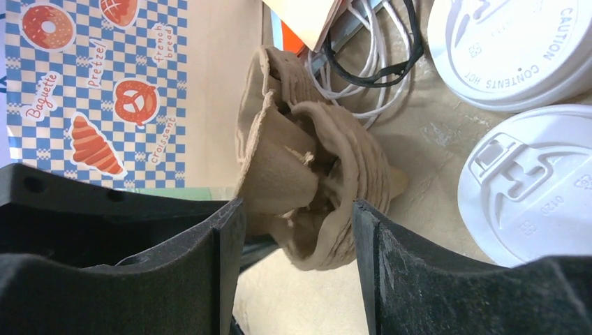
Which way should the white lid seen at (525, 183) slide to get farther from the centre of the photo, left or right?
right
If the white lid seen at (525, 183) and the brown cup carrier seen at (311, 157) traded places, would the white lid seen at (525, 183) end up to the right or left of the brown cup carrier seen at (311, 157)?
left
